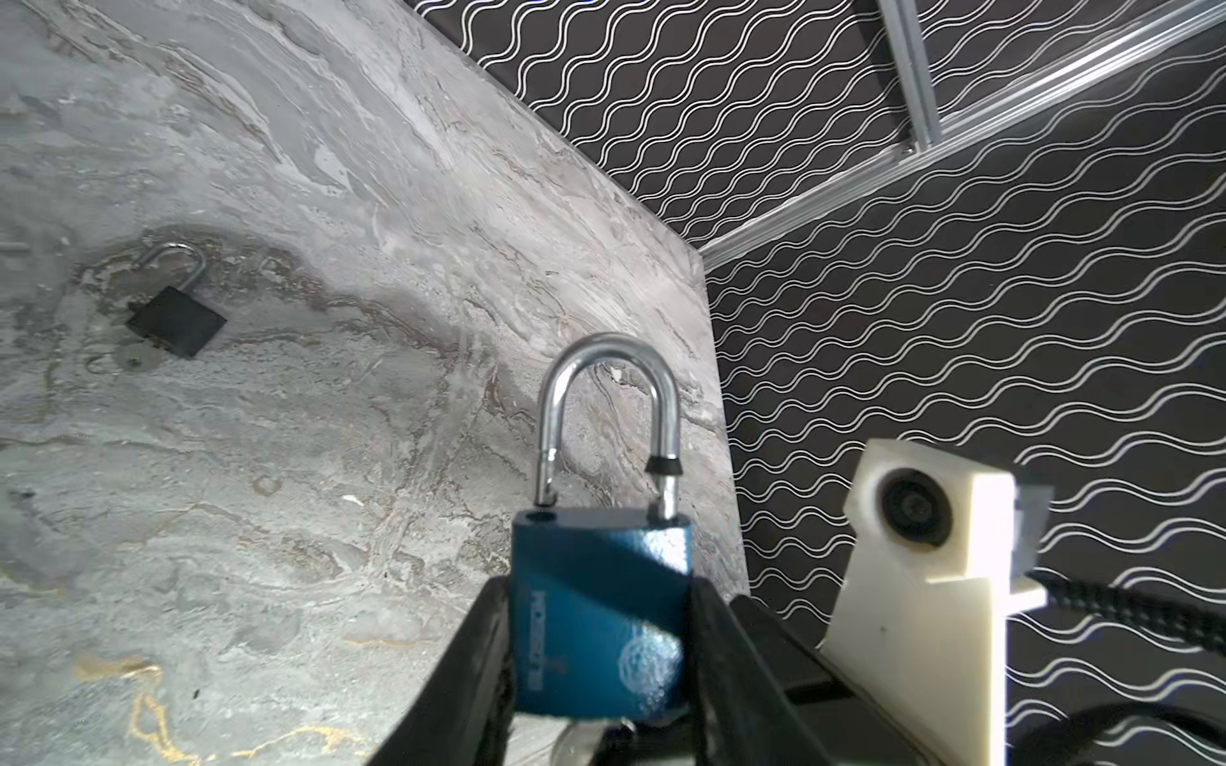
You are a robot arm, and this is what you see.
Question: Confirm or deny: the blue padlock at (597,562) is wider than 6.5 cm.
(A) Yes
(B) No
Answer: (B) No

Question: Please compute the straight-line distance between the silver shackle at (602,346) and the black padlock at (172,320).
(A) 29 cm
(B) 20 cm
(C) 14 cm
(D) 10 cm
Answer: (A) 29 cm

Question: The black padlock at (172,320) and the silver shackle at (602,346): which is further from the camera?
(A) the black padlock
(B) the silver shackle
Answer: (A) the black padlock

